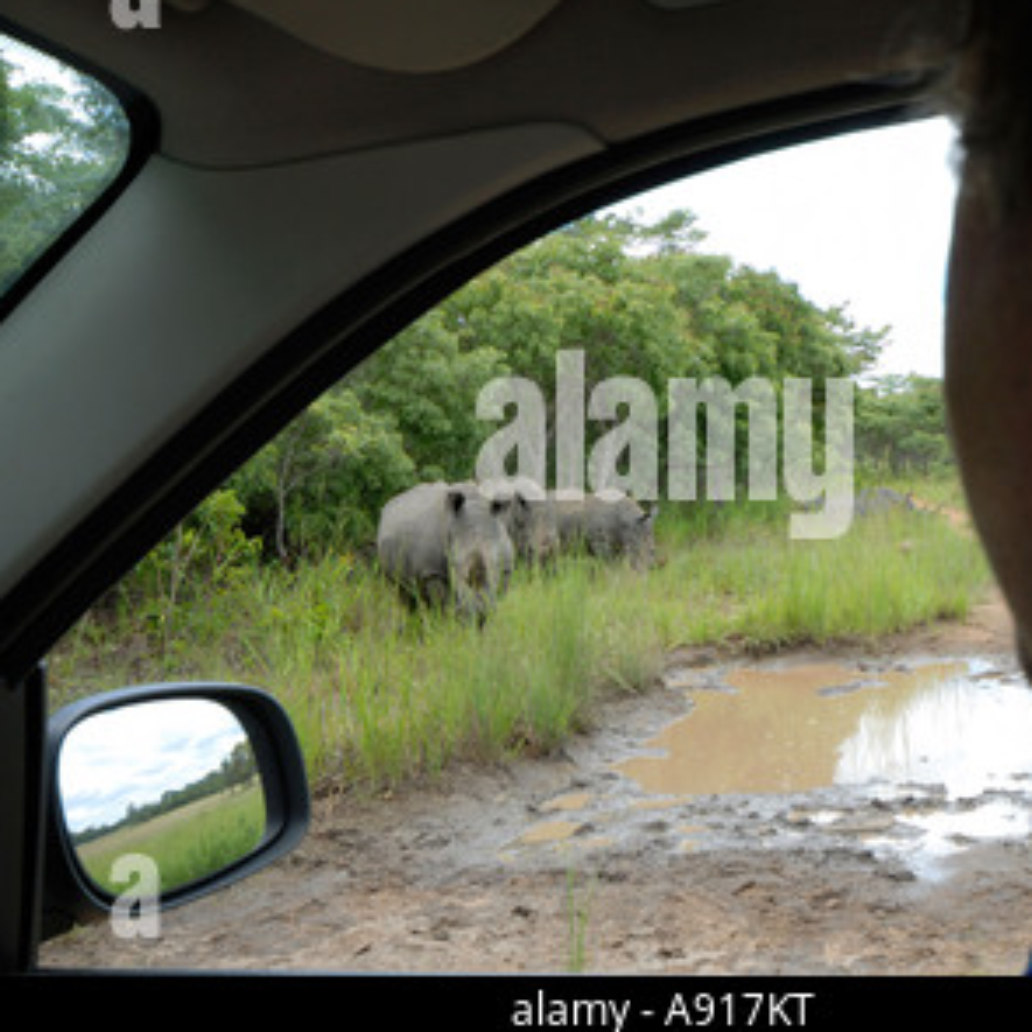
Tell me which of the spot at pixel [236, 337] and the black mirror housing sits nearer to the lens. spot at pixel [236, 337]
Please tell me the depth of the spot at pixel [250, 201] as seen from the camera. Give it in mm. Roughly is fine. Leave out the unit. 1045
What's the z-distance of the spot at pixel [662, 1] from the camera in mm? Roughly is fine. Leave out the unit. 1028
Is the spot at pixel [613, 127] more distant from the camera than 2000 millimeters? Nope.
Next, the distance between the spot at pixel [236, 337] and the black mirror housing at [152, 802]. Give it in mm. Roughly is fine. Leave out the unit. 372
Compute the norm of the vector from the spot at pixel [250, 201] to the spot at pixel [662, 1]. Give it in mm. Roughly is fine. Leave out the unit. 287
